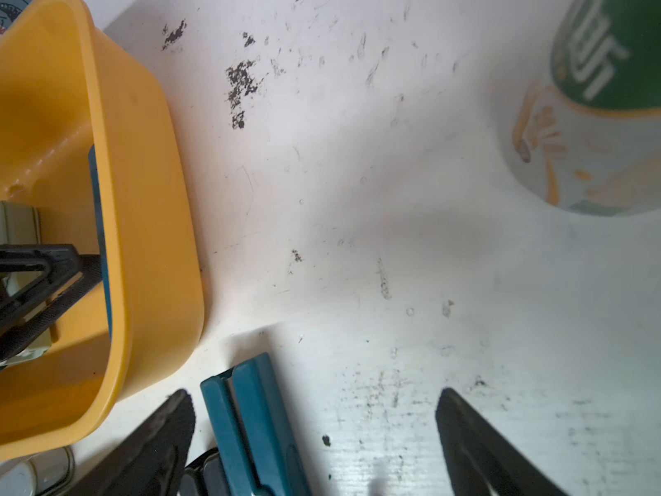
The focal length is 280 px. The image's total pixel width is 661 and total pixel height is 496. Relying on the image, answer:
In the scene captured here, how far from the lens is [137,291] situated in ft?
0.408

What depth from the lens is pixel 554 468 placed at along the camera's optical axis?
0.410 feet

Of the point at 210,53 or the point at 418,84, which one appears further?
the point at 210,53

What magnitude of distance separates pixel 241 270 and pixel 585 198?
0.565 ft

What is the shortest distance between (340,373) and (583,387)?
107 millimetres

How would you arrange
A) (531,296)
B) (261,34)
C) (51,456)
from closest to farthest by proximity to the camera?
(531,296)
(261,34)
(51,456)

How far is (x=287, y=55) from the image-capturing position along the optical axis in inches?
7.25

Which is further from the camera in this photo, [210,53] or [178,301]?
[210,53]

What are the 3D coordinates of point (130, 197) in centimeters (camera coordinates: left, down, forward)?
(10.2, -2.4, 13.5)

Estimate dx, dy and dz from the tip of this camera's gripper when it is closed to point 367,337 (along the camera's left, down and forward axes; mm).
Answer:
(-25, -4, 58)

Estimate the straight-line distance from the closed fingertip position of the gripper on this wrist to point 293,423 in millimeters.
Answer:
85

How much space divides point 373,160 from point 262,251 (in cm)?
8.6

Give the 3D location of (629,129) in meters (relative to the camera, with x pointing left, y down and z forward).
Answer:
(-0.069, -0.026, 0.068)

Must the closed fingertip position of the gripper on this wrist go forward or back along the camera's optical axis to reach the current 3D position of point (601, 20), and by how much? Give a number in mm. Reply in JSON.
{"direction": "back", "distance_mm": 34}

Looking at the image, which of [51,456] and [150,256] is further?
[51,456]

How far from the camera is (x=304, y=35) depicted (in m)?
0.181

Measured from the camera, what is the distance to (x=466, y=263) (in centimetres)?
14.1

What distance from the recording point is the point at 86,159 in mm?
240

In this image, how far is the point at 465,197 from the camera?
0.471 ft

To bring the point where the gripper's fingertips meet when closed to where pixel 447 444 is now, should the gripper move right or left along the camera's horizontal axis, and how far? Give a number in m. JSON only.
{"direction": "right", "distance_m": 0.042}

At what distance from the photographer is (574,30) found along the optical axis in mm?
72

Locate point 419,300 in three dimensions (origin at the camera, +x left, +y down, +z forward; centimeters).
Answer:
(-4.6, 2.5, 14.7)

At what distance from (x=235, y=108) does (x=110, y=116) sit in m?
0.080

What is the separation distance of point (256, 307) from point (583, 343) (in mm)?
164

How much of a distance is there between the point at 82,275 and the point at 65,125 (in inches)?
5.44

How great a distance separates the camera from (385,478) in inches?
5.75

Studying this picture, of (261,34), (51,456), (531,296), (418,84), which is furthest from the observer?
(51,456)
